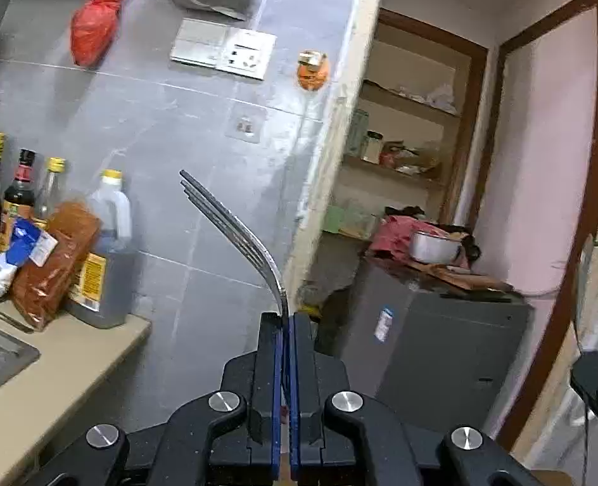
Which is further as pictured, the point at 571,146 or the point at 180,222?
the point at 571,146

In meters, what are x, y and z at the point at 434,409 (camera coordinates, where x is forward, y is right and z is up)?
(1.131, 0.442, -0.542)

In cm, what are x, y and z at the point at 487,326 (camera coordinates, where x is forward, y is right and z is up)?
(111.0, 59.5, -26.7)

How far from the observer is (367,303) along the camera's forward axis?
132.1 centimetres

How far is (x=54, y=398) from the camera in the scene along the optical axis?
14.30 inches

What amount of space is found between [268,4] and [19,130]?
53.9 centimetres

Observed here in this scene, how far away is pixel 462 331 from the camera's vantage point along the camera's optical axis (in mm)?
1094

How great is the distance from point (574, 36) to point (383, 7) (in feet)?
3.410

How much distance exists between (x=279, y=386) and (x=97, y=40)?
67.6 centimetres

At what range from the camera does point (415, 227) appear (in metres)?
1.581

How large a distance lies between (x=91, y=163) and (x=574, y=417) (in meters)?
1.194

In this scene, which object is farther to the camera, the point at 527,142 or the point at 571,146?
the point at 527,142

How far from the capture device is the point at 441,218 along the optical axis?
1.911 meters

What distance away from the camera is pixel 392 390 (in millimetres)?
1096

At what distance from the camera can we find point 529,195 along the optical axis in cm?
133.1

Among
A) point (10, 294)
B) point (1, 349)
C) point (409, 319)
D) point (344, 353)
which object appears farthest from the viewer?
point (344, 353)

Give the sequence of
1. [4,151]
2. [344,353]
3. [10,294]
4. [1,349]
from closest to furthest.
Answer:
[1,349]
[10,294]
[4,151]
[344,353]

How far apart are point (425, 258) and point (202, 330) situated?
0.947 metres

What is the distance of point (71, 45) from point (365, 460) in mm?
716

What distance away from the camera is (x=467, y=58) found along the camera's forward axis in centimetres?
183.2

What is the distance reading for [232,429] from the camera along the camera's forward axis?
0.252 feet

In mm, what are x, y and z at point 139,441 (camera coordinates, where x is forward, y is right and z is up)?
(70, -33, -43)
